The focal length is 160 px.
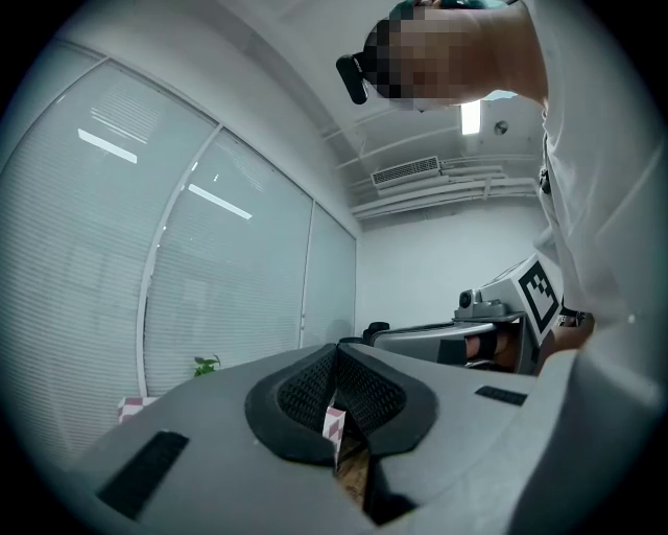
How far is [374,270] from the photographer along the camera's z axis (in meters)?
2.331

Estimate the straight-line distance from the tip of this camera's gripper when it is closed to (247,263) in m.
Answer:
1.004

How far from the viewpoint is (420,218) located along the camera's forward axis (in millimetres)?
2220

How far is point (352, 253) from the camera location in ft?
7.442

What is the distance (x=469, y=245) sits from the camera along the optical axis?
5.789 feet

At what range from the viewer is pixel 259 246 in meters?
1.030

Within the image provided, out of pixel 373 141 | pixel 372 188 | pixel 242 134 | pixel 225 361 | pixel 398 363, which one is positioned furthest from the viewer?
pixel 372 188

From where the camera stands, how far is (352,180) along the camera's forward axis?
8.136ft

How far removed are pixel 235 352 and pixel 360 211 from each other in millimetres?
2324

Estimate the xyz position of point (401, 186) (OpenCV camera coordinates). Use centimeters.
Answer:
(92.6, -109.4, 190.3)

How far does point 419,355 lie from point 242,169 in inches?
52.15

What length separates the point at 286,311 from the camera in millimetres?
1168

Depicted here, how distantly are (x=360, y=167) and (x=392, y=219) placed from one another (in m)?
1.000

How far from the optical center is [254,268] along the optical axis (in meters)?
0.980

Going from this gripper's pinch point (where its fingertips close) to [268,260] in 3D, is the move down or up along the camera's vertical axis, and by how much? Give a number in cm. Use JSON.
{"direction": "up", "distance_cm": 9.8}

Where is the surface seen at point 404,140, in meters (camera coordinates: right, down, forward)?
(0.803, -1.426, 1.399)

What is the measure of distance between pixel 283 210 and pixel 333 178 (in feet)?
3.740

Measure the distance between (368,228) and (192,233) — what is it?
241.3 cm

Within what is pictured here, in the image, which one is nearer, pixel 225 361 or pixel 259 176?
pixel 225 361

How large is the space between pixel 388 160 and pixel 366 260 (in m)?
1.635

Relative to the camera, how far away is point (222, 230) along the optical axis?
813 millimetres

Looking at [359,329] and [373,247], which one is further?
[373,247]

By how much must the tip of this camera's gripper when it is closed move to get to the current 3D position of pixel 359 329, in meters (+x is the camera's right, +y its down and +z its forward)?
(0.373, 0.852, 2.047)

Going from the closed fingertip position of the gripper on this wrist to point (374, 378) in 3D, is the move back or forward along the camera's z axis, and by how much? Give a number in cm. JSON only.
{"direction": "back", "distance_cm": 4.1}

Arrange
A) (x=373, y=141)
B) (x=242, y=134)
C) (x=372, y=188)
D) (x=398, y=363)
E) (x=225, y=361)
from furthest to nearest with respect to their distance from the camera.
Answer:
(x=372, y=188) → (x=373, y=141) → (x=242, y=134) → (x=225, y=361) → (x=398, y=363)

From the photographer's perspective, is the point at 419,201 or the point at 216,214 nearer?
the point at 216,214

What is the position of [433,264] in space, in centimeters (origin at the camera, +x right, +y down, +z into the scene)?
(138.5, -2.8, 195.2)
